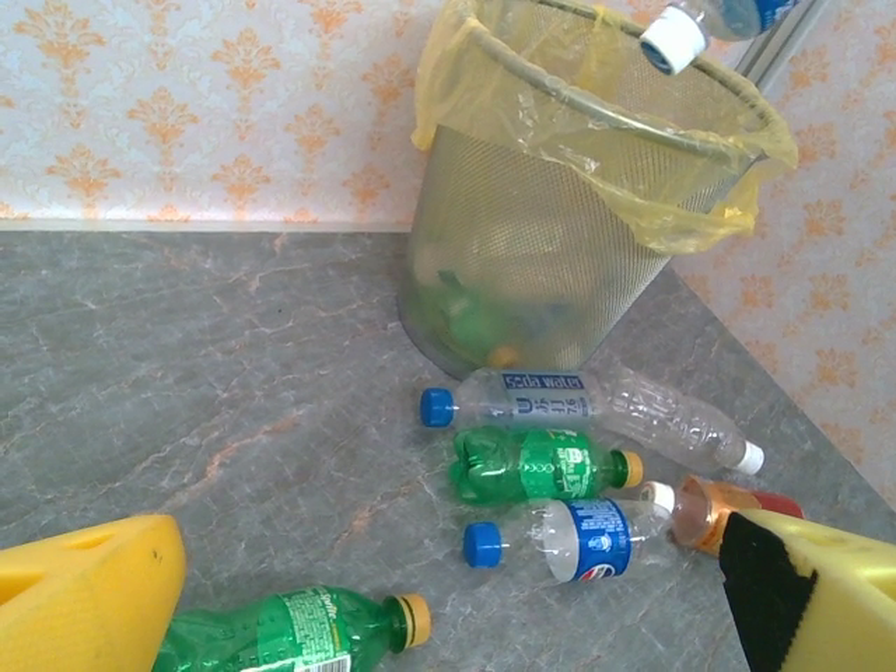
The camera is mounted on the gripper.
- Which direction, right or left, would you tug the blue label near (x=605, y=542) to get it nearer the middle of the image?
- Left
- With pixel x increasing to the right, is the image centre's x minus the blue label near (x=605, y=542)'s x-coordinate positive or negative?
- Negative
